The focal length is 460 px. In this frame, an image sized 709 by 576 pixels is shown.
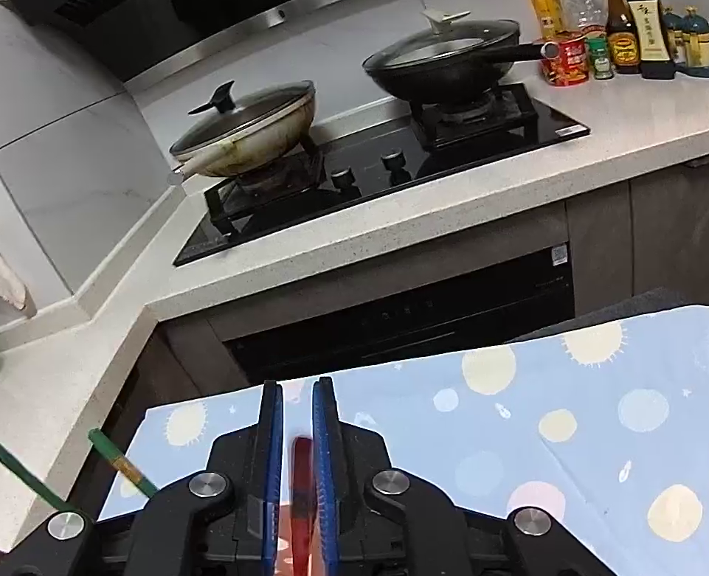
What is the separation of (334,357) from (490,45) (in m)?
0.58

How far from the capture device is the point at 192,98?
41.96 inches

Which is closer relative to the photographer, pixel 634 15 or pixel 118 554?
pixel 118 554

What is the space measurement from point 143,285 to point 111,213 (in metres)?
0.23

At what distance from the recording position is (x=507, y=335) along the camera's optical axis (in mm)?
742

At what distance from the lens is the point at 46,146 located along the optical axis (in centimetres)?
70.1

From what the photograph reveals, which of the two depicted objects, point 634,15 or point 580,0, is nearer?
point 634,15

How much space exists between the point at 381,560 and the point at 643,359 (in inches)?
15.62

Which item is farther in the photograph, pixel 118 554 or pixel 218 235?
pixel 218 235

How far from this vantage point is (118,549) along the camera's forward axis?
0.06m

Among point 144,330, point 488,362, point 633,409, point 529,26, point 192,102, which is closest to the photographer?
point 633,409

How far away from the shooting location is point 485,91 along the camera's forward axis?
79.6 centimetres

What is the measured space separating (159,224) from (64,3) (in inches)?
22.58

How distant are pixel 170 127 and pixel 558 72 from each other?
98.7cm

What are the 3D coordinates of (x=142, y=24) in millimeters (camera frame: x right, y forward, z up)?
(-466, 835, 606)

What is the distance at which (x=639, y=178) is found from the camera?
1.911 ft

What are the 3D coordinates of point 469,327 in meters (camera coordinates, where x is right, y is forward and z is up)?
(0.189, 0.731, -0.063)

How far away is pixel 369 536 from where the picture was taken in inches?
2.70

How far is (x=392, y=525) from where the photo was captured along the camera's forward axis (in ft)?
0.24

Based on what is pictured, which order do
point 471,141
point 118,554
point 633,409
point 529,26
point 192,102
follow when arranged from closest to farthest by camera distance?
point 118,554
point 633,409
point 471,141
point 529,26
point 192,102

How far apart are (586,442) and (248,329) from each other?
549 mm

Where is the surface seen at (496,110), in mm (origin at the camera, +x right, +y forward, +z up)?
(274, 791, 331)

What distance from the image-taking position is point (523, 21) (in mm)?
953
